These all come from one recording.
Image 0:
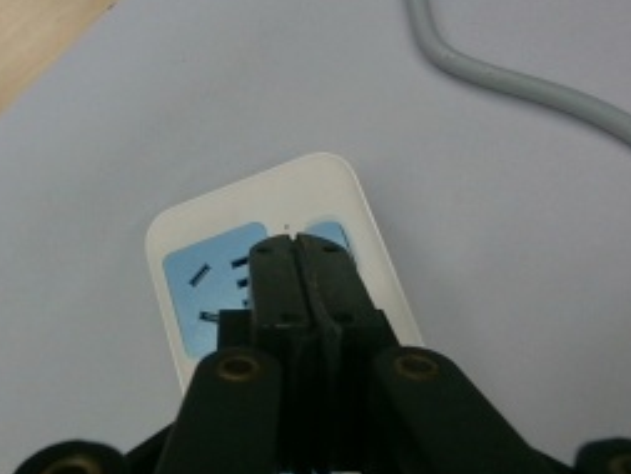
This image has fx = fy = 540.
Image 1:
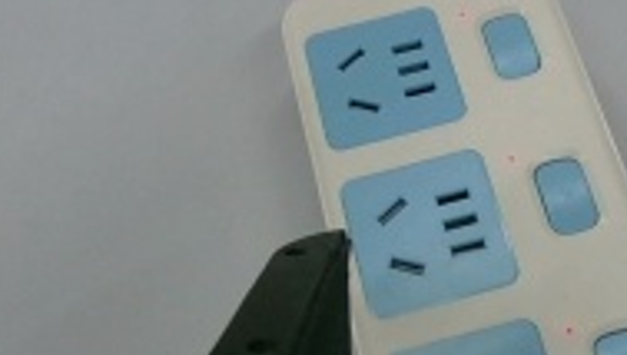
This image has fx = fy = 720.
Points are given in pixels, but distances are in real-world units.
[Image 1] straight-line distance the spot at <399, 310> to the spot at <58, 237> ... 11 cm
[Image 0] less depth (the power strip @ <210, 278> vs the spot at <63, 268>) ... the power strip @ <210, 278>
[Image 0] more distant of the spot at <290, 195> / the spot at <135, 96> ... the spot at <135, 96>
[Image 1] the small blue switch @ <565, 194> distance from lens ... 16 cm
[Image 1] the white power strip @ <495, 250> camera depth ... 16 cm
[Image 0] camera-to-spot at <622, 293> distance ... 18 cm
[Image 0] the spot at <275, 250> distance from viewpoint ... 12 cm
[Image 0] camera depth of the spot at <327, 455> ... 8 cm
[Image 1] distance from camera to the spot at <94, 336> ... 20 cm
